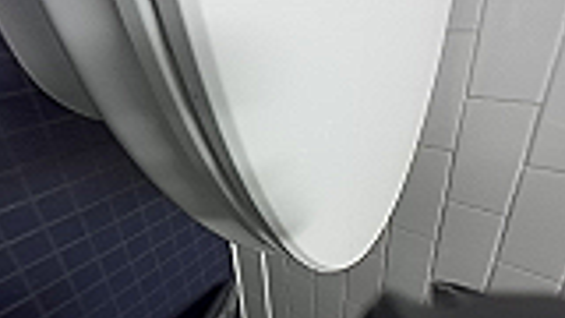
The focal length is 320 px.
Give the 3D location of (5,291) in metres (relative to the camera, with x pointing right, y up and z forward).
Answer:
(-0.450, -0.215, 0.495)

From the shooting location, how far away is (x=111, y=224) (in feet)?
2.037

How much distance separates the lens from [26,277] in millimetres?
516

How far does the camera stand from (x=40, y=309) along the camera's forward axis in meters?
0.542

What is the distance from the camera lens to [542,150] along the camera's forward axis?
1.354 ft

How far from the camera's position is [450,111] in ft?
1.528

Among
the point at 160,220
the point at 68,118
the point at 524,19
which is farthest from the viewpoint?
the point at 160,220

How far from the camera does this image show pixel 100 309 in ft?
2.083

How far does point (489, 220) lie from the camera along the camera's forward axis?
48.9cm

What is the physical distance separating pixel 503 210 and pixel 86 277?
0.738 meters

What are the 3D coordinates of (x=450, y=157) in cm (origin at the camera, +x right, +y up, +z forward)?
(25.8, 0.3, 49.0)

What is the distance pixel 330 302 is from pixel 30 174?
0.693 m

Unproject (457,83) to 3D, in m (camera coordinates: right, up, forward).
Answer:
(0.244, 0.106, 0.447)

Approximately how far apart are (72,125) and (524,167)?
2.290 ft

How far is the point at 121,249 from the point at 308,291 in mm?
475

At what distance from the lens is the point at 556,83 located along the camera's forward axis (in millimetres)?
381

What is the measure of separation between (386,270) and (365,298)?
10.9cm

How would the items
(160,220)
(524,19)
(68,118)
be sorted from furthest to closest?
(160,220) → (68,118) → (524,19)

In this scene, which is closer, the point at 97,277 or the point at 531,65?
the point at 531,65

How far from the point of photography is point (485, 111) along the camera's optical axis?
440 mm

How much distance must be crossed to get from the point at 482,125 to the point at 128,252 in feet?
2.270

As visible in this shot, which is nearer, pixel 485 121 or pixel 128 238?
pixel 485 121

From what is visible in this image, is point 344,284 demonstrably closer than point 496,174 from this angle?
No
